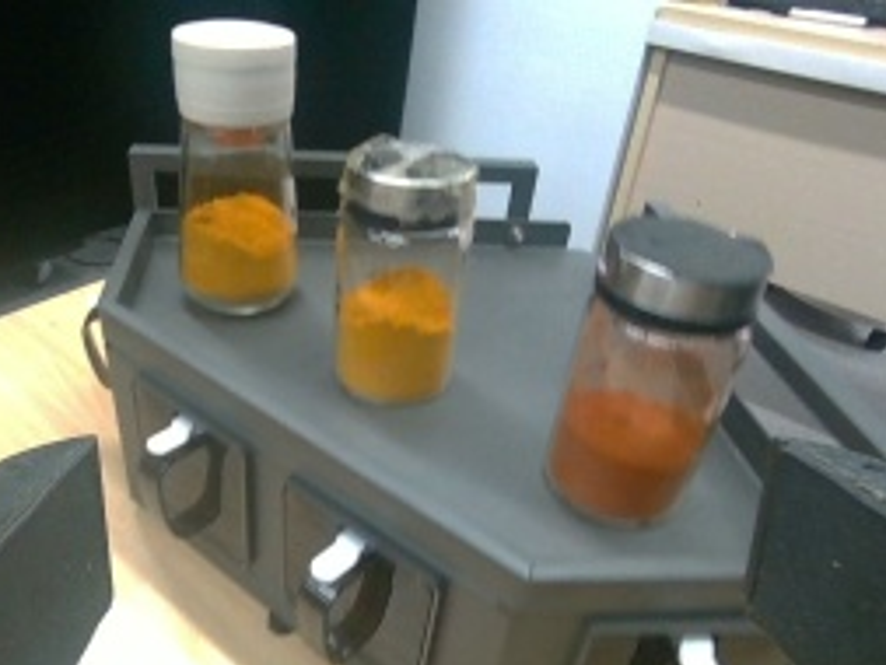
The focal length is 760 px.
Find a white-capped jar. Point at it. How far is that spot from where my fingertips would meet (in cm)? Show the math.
Where the fingertips would meet: at (418, 479), depth: about 11.2 cm
White-capped jar: at (232, 54), depth: about 33.1 cm
Ahead = object depth - fingertip depth = 33.1 - 11.2 = 21.9 cm
Right of the fingertips: about -6.3 cm
Down from the fingertips: about -17.0 cm
Total distance = sqrt(ahead^2 + right^2 + down^2) = sqrt(21.9^2 + (-6.3)^2 + (-17.0)^2) = 28.4 cm
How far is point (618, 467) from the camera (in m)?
0.282
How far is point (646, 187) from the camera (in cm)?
163.3
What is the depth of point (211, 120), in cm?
35.1
